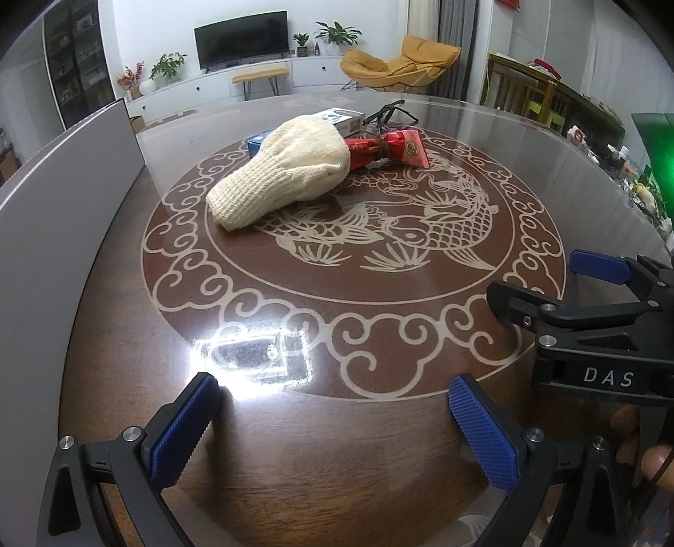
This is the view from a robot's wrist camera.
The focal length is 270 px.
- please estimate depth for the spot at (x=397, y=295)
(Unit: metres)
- approximately 0.148 metres
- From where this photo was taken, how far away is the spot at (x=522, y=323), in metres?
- approximately 0.111 metres
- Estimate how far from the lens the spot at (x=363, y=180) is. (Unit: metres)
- approximately 0.223 metres
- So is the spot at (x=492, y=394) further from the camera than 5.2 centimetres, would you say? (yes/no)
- yes
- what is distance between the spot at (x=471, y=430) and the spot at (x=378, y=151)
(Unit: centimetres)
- approximately 21.8 centimetres
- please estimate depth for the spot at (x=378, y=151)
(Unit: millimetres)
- approximately 223 millimetres
